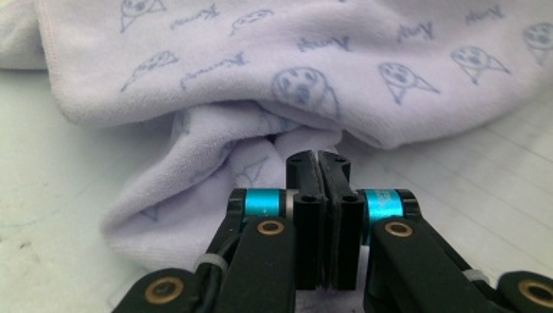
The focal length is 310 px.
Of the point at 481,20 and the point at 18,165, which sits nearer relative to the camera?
the point at 481,20

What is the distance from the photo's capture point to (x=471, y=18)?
158 millimetres

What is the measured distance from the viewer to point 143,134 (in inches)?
7.40

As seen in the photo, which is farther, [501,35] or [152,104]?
[501,35]

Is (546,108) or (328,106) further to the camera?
(546,108)

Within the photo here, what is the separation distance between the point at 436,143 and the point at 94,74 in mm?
178

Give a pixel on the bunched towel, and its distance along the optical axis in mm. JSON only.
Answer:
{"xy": [340, 48], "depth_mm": 133}

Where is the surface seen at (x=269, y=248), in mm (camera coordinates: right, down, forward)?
(-1, 19, 65)

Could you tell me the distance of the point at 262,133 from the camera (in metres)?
0.14

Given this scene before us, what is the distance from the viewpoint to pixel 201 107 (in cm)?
12.7

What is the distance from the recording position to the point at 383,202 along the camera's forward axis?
8.5 centimetres

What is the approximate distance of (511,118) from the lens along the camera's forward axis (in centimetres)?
18.3

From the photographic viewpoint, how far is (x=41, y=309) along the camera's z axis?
0.14 m

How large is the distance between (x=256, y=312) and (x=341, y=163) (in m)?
0.06

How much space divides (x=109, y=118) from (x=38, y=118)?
4.17 inches

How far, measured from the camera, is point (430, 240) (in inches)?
2.66

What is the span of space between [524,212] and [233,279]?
16.4cm

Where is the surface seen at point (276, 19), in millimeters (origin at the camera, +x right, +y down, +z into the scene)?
(0, -56, 130)
